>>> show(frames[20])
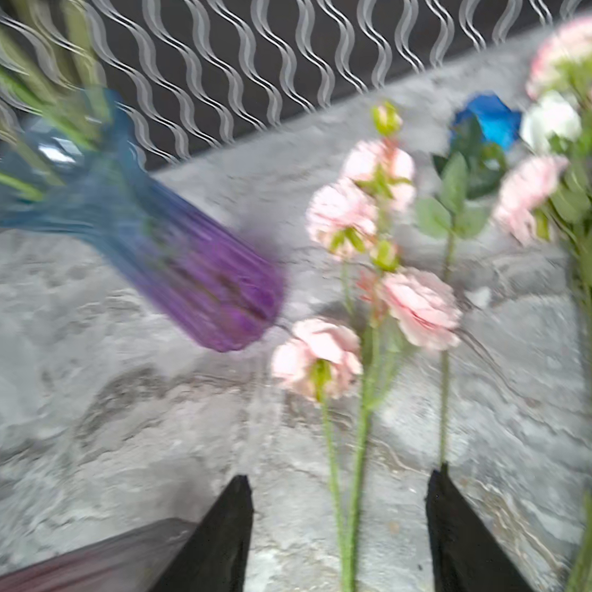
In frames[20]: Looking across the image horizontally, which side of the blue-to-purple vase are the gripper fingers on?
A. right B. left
A.
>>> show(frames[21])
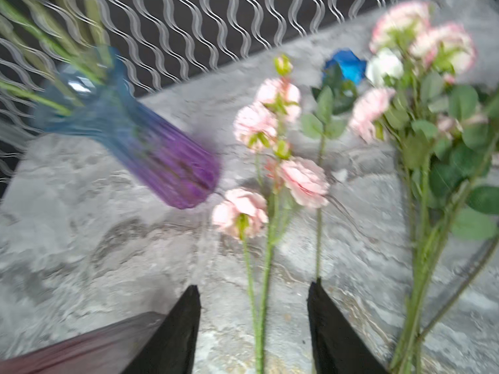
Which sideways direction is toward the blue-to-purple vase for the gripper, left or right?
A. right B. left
B.
